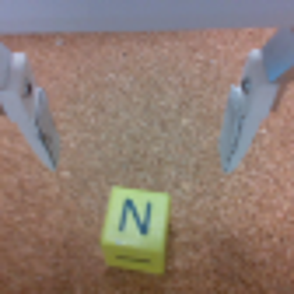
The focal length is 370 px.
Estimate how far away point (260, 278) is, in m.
0.221
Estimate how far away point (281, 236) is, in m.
0.236
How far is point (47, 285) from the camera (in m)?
0.219
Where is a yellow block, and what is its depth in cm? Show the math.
Pixel: (134, 225)
Opposite edges: (130, 269), (140, 189)
Size in the image = sqrt((140 - 130)^2 + (269 - 189)^2) = 81 px
Real size ≈ 4.7 cm
Distance from the camera = focal length * real size / size in the image = 370 * 4.7 / 81 = 21.5 cm
